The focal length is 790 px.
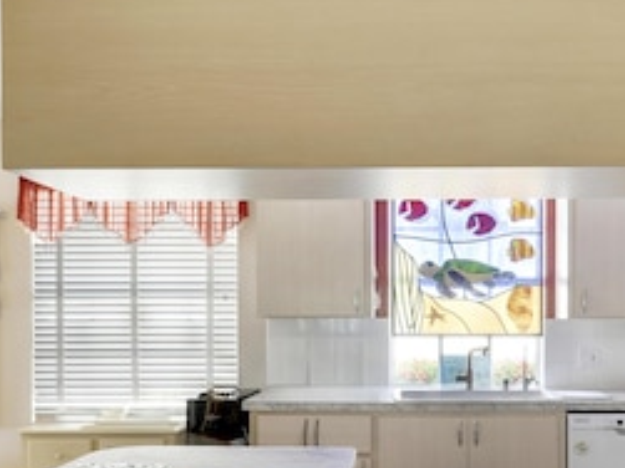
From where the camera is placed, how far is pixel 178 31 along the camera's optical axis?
1311mm

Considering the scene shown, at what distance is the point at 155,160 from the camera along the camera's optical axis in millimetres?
1310

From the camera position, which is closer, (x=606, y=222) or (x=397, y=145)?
(x=397, y=145)

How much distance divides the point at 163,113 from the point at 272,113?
0.57 ft

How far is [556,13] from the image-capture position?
4.10 ft

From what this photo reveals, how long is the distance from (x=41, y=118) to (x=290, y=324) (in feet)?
11.2

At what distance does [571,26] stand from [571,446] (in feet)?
9.60

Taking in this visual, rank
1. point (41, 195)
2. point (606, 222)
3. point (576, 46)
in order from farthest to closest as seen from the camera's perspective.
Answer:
point (41, 195) > point (606, 222) > point (576, 46)

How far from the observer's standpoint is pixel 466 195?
4.78 feet

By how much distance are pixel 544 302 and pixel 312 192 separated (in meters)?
3.27

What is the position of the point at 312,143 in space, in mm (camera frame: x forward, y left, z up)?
(1277, -5, 138)

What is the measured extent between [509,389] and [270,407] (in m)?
1.37

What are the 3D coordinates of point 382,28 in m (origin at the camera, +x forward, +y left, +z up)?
(1.27, -0.11, 0.31)

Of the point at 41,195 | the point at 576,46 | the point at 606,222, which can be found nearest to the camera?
the point at 576,46

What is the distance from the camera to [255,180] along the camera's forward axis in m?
1.38

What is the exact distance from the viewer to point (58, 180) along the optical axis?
1.41 m

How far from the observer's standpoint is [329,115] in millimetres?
1278

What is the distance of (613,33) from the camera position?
1235 mm

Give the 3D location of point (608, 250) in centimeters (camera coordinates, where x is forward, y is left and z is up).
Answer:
(407, -157, -9)

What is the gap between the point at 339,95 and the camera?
128cm

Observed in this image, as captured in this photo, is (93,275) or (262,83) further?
(93,275)

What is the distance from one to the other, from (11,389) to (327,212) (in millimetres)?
2248

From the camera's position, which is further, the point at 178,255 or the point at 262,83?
the point at 178,255
